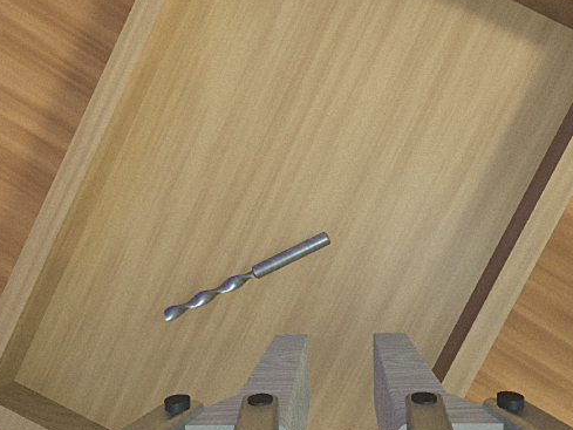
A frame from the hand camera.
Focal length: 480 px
What's the range from the camera to the spot at pixel (286, 34), in inches? approx. 6.1 in
How long would a straight line from the tray located at (286, 150) to the spot at pixel (122, 209) be, in inches? approx. 2.2 in
how far away is the tray located at (286, 150) from the camera in this shot
(Unit: inches) approx. 6.1 in
Say the depth of the spot at pixel (122, 209). (Unit: inches) approx. 6.3 in
More than 10 in between the camera and the spot at pixel (106, 386)? Reply YES or NO. NO
